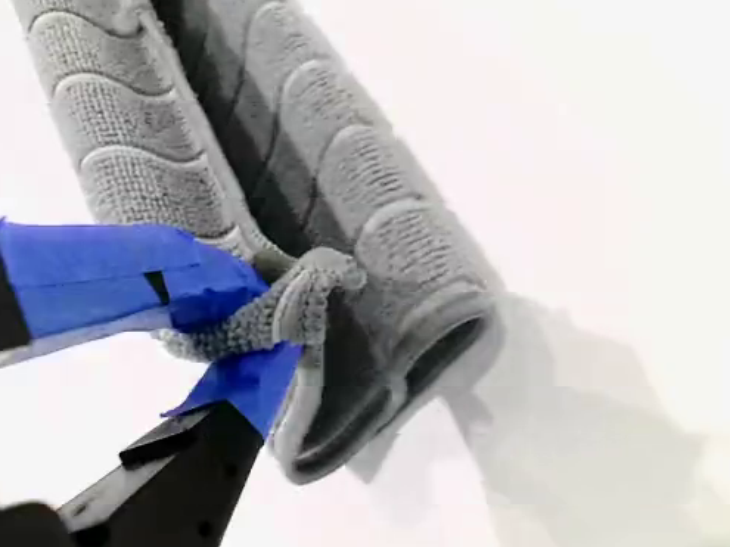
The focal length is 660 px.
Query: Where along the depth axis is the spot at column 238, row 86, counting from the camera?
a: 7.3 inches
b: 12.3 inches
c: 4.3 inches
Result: a
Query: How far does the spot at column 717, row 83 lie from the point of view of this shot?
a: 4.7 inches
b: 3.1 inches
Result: a
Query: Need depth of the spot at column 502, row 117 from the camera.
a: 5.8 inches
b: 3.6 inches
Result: a
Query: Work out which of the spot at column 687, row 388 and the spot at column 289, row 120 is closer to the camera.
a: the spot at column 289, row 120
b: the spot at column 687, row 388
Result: b
